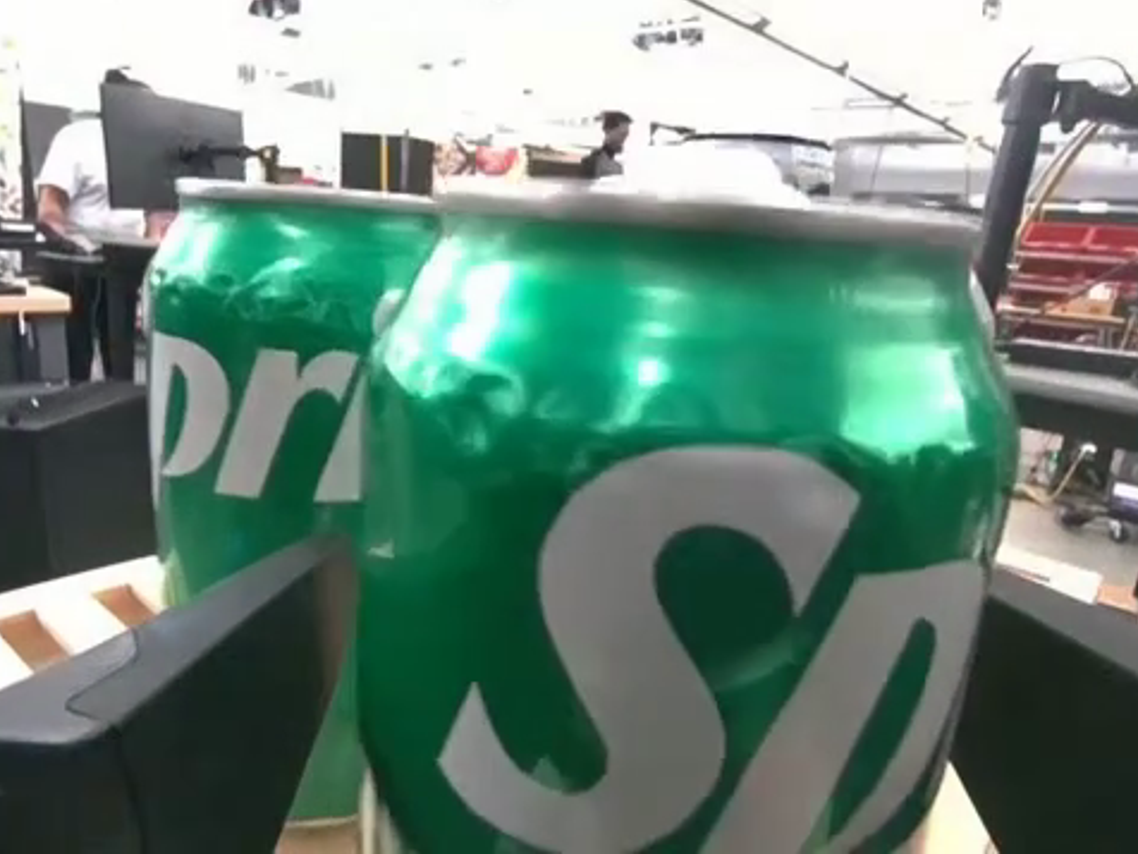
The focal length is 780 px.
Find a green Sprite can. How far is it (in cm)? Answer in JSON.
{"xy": [694, 434], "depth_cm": 5.9}
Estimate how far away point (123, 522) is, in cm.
230.0
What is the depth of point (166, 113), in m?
2.85
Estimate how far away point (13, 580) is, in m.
2.01
